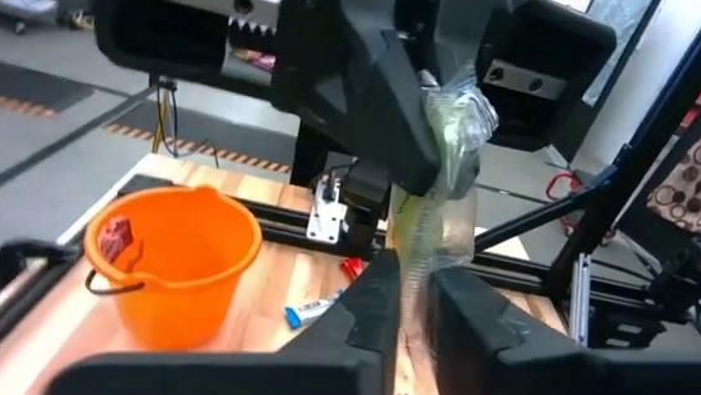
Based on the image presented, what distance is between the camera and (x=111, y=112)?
2586 mm

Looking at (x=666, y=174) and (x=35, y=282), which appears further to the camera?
(x=666, y=174)

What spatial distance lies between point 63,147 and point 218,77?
256.2 cm

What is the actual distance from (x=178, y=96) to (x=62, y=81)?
72.6cm

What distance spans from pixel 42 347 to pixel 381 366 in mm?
524

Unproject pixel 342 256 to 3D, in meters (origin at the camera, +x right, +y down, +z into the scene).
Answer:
(-0.013, 0.097, 0.674)

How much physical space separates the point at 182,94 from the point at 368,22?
134.86 inches

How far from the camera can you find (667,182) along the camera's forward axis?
2488mm

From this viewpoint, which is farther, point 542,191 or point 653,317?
point 542,191

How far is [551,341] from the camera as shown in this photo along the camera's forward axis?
0.196 feet

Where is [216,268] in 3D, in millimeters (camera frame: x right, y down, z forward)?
(-172, 91, 534)

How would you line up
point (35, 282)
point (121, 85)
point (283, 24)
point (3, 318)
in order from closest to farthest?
point (283, 24), point (3, 318), point (35, 282), point (121, 85)

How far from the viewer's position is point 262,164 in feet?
8.546

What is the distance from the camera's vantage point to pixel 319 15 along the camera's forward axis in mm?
127

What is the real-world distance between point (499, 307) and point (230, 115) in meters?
3.205

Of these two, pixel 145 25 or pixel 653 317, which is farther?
pixel 653 317

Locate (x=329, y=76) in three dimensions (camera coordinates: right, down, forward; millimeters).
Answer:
(-7, -40, 136)

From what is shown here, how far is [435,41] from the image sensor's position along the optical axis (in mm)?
127

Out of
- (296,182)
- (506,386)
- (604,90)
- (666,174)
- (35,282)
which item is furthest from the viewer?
(604,90)

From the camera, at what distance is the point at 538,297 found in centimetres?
70.5

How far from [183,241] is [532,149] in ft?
1.487

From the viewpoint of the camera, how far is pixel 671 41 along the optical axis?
3150 mm

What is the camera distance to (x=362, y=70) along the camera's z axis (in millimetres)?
112
